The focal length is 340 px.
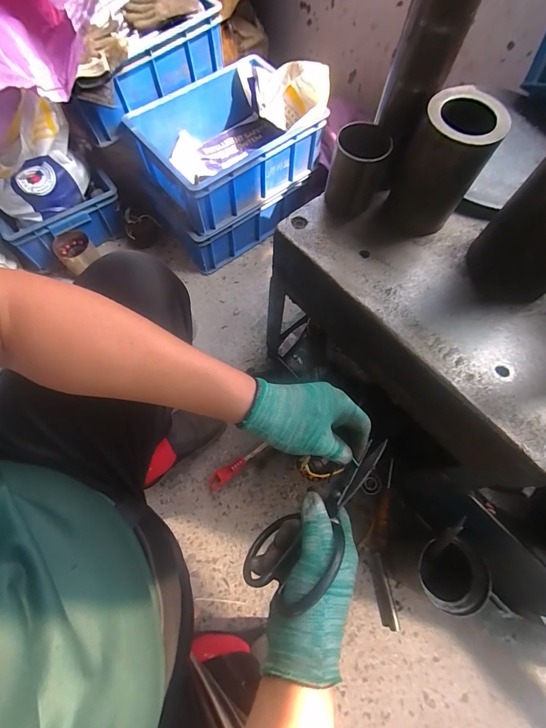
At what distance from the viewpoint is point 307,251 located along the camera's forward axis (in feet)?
1.52

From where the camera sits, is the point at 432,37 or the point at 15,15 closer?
the point at 432,37

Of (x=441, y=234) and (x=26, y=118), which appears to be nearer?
(x=441, y=234)

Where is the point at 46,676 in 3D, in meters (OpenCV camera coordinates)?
(-0.139, 0.191, 0.203)

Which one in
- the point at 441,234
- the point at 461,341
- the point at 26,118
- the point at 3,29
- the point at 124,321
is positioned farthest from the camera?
the point at 26,118

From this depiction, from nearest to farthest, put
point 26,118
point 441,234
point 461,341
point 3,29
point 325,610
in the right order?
1. point 325,610
2. point 461,341
3. point 441,234
4. point 3,29
5. point 26,118

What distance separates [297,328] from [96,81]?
65.5cm

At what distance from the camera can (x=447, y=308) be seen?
43.9 centimetres

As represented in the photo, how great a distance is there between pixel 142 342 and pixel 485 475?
1.559 ft

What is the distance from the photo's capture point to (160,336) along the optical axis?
33.1 cm

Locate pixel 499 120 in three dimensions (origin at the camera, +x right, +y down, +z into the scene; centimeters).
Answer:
(24.2, -26.0, 36.6)

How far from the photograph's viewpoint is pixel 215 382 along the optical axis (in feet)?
1.06

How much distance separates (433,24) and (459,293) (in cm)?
27.9

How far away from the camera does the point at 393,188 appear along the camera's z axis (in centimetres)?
47.5

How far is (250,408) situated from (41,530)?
193mm

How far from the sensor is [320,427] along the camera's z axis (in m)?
0.34

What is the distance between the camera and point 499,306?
439 mm

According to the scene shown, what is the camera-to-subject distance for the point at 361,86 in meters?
1.03

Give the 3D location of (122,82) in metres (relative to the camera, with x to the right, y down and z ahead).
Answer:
(-0.327, -0.612, 0.735)

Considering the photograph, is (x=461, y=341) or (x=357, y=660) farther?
(x=357, y=660)

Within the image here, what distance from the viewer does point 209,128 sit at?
921 millimetres

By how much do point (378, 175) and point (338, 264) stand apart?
0.479ft

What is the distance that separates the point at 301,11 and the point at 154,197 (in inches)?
29.26
